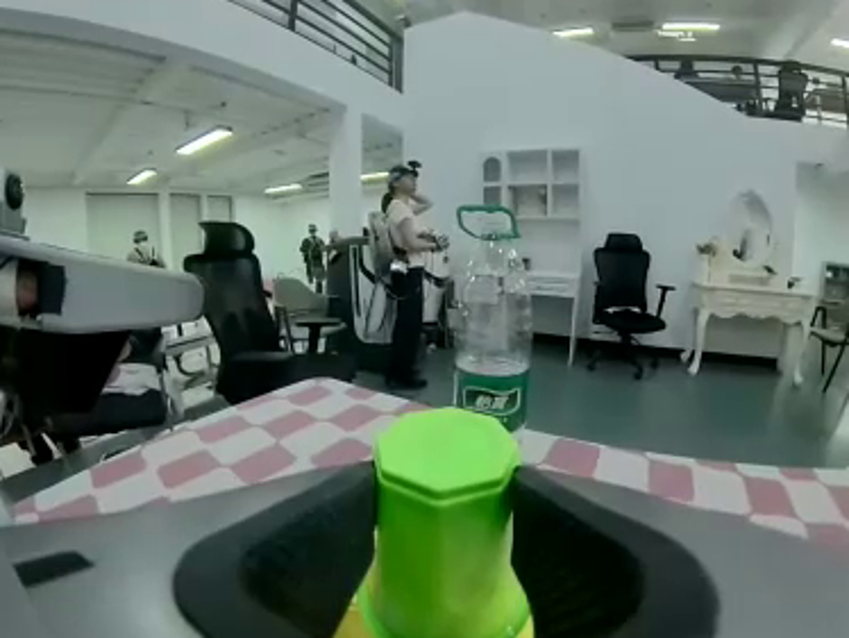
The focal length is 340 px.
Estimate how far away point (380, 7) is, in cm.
493.1
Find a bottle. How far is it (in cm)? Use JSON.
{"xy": [491, 328], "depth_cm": 35.2}
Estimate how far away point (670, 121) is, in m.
2.525
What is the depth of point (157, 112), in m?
2.713
